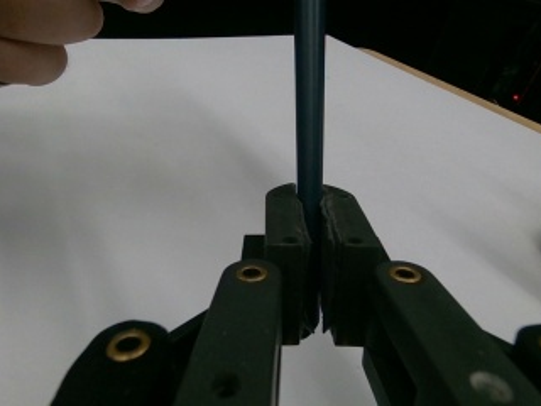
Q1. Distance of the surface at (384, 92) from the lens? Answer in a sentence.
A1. Measured from the camera, the surface at (384, 92) is 40.9cm away.

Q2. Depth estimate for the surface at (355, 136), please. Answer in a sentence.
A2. In this image, the depth of the surface at (355, 136) is roughly 30.9cm.

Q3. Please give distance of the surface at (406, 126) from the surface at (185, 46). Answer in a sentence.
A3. The direct distance between the surface at (406, 126) and the surface at (185, 46) works out to 27.1cm.

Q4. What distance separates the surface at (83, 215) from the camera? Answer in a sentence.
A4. The estimated depth of the surface at (83, 215) from the camera is 19.3cm.

